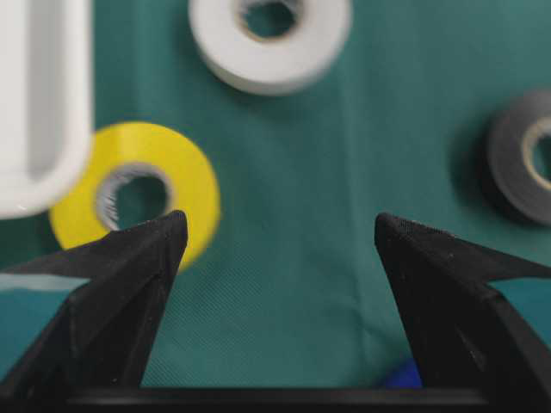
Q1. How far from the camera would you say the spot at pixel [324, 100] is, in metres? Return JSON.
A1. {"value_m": 0.28}

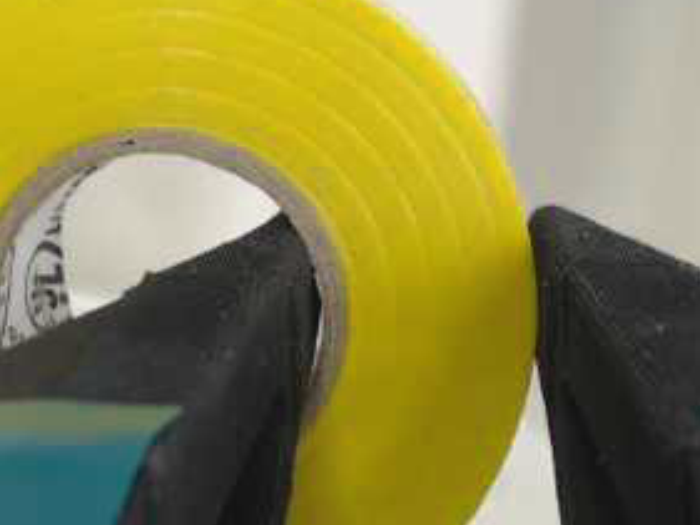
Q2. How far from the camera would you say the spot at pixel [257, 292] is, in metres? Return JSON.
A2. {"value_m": 0.12}

